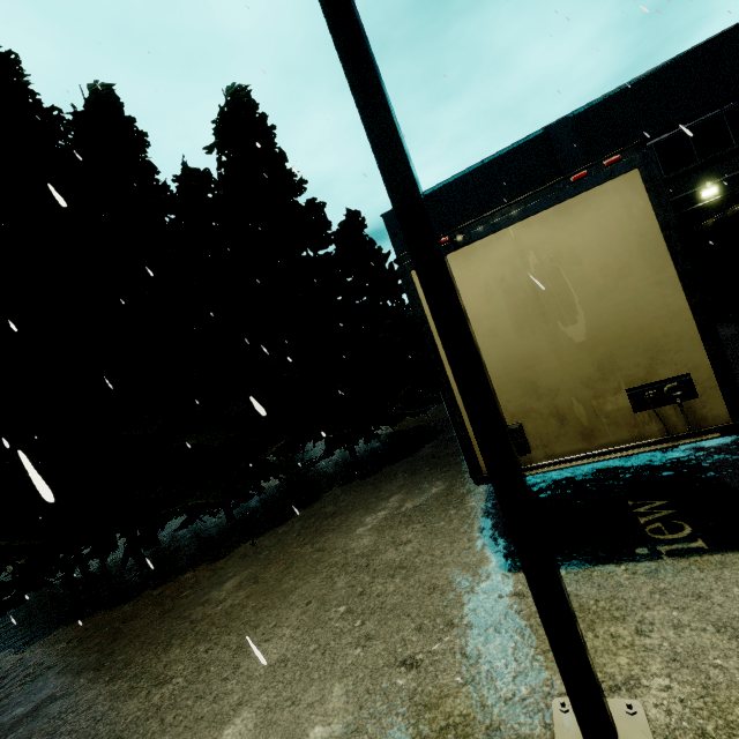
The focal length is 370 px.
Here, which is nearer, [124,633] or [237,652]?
[237,652]

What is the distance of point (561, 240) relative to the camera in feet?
11.0

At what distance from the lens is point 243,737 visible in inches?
124

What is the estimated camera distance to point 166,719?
3.65m

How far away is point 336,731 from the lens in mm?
2889

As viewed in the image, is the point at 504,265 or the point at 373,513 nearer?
the point at 504,265

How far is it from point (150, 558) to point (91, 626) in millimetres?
3064

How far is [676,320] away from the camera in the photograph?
10.2ft

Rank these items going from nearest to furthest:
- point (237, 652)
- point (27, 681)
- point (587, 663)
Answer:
point (587, 663)
point (237, 652)
point (27, 681)

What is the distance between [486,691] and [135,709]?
149 inches

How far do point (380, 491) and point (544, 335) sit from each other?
5923 millimetres

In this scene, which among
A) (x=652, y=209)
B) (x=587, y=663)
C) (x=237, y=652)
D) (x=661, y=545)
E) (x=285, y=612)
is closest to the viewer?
(x=587, y=663)

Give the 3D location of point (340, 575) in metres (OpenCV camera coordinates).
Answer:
(-0.42, 2.93, 5.26)

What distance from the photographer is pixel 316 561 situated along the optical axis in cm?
595

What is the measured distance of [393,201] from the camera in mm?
2174

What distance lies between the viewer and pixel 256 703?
11.3 feet

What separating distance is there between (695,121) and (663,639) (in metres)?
19.5

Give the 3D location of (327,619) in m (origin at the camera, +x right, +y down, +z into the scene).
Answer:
(-0.50, 2.94, 4.35)

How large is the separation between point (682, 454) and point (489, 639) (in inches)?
162

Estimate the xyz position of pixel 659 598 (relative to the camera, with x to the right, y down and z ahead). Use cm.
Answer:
(240, 189, 305)

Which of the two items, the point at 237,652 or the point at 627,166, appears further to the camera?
the point at 237,652

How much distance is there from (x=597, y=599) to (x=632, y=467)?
288 cm

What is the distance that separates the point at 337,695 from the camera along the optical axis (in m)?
3.22
